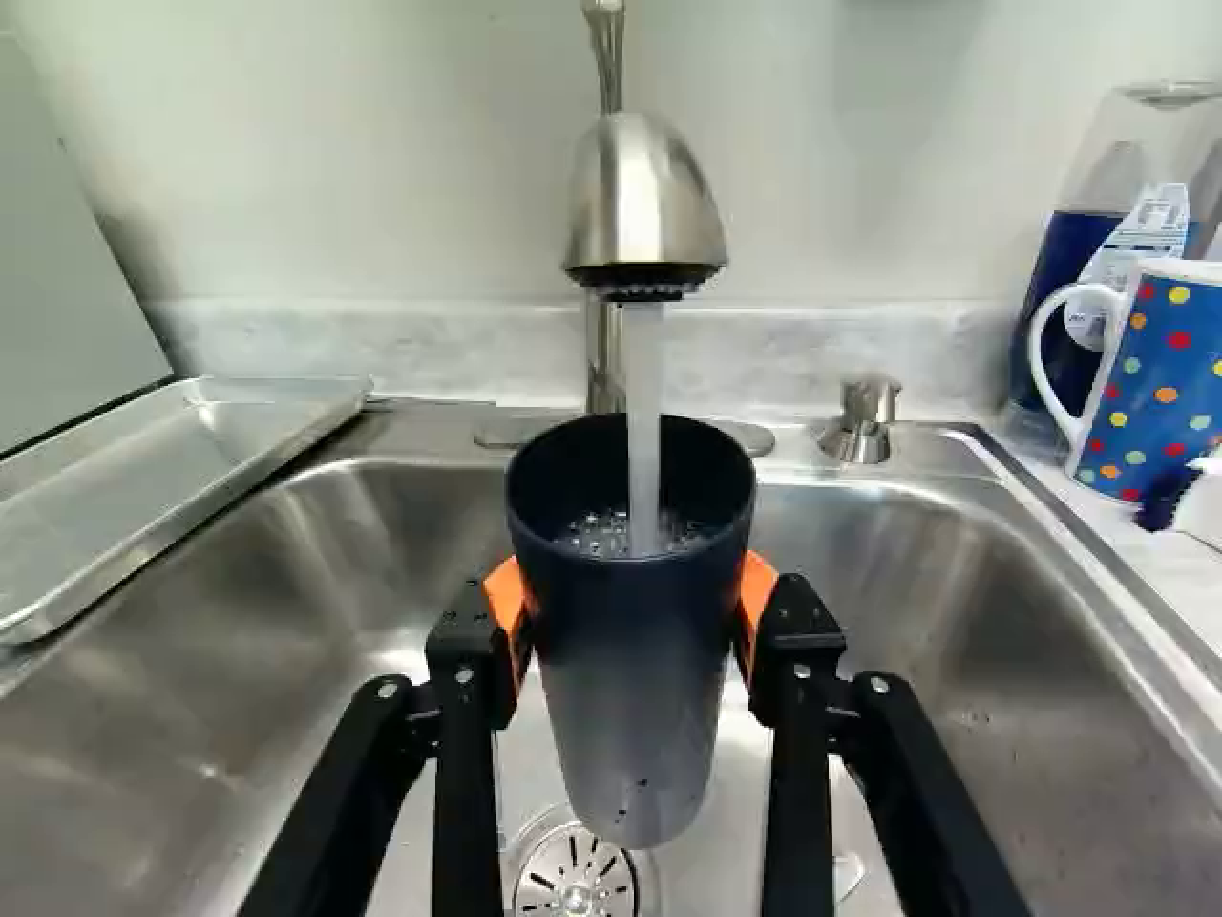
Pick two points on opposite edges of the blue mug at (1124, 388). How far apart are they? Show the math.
Physical size ≈ 13.6 cm
Edges: (1124, 293), (1124, 499)
Size in the image = 499 - 293 = 206 px
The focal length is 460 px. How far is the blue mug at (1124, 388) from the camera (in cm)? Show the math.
Distance = focal length · physical size / size in the image = 460 · 13.6 / 206 = 30.4 cm
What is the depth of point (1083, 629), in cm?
23.6
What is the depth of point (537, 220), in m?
0.41
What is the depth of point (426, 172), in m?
0.40
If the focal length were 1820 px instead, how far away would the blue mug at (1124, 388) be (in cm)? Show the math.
Distance = focal length · physical size / size in the image = 1820 · 13.6 / 206 = 120.2 cm
